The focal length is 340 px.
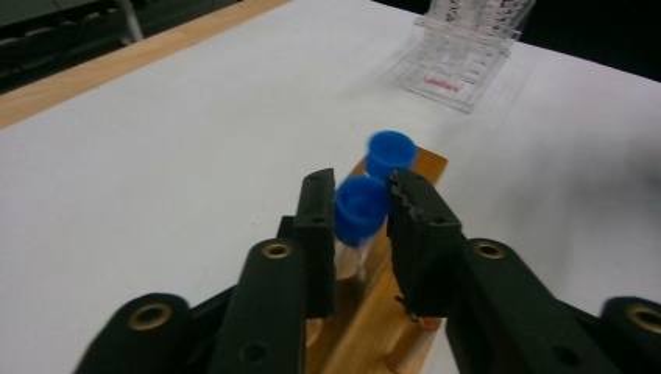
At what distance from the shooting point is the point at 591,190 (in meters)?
0.275

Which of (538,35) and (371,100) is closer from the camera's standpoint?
(371,100)

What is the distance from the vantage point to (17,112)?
1.099 feet

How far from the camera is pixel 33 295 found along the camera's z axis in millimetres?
195

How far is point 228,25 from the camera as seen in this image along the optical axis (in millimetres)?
495

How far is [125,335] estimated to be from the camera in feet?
0.177

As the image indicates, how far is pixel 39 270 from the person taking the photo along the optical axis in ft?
0.675

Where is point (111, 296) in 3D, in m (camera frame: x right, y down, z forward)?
(-0.128, 0.064, 0.197)

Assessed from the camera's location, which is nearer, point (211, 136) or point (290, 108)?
point (211, 136)

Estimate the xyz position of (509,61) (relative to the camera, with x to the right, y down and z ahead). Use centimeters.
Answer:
(22.4, -15.8, 42.2)

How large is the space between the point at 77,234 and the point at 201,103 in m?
0.162

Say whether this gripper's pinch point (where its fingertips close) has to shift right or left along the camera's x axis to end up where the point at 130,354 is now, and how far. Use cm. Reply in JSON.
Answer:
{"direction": "left", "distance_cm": 4.0}

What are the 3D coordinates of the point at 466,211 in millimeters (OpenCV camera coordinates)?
(103, 18, 254)

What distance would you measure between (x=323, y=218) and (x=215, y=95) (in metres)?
0.306

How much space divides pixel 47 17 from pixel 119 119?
77.49 inches

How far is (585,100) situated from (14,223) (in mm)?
527

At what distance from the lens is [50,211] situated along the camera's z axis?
0.236m

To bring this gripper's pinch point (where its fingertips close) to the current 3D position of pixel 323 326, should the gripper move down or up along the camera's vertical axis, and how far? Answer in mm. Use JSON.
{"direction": "down", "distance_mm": 30}

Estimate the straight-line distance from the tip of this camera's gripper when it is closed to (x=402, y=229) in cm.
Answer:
3.3

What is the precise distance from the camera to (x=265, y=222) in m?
0.239

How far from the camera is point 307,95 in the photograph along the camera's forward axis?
348mm

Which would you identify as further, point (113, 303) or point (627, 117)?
point (627, 117)

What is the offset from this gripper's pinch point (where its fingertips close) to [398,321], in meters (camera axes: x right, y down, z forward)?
(0.026, 0.064, 0.066)

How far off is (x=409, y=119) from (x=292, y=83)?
0.131 m

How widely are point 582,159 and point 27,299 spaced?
0.423 meters

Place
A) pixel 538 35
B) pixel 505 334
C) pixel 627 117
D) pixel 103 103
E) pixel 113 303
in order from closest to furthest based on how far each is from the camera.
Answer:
pixel 505 334 → pixel 113 303 → pixel 103 103 → pixel 627 117 → pixel 538 35

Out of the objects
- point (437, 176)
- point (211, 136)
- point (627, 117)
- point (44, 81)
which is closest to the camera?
point (437, 176)
